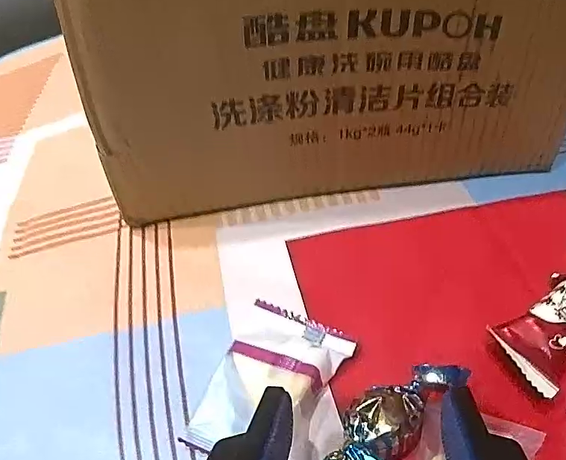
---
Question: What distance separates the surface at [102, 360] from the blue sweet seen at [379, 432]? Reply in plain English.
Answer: From the surface at [102, 360] to the blue sweet seen at [379, 432] it is 11.1 cm.

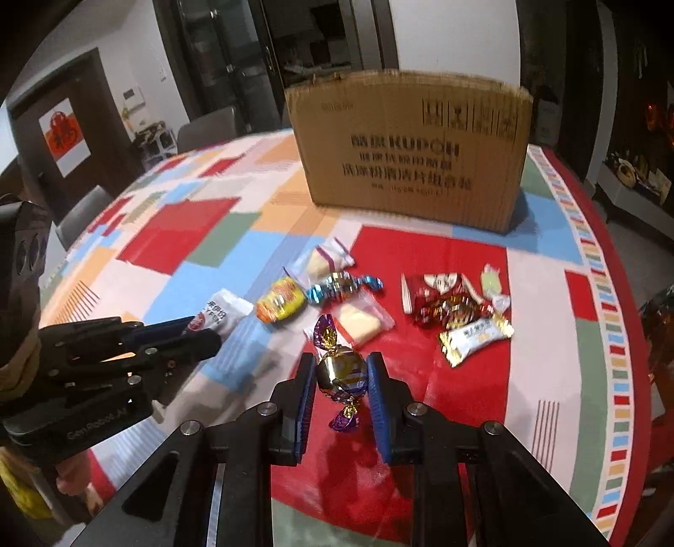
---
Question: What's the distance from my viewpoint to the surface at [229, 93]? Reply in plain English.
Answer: The surface at [229, 93] has a depth from the camera of 131.3 cm.

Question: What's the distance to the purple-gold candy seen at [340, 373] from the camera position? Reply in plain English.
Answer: From where the picture was taken, the purple-gold candy seen at [340, 373] is about 11.2 cm away.

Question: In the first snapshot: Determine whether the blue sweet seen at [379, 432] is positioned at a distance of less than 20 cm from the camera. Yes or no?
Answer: yes

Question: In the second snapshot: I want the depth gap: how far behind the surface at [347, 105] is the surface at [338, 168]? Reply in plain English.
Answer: Taking the surface at [347, 105] as the reference, the surface at [338, 168] is farther away by 6.5 cm.

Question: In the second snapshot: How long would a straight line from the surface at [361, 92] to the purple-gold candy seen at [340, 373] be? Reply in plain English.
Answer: The purple-gold candy seen at [340, 373] lies at a distance from the surface at [361, 92] of about 21.9 cm.

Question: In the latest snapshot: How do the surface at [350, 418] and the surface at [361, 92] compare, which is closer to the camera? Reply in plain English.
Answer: When the surface at [350, 418] and the surface at [361, 92] are compared by distance to the camera, the closer is the surface at [350, 418].

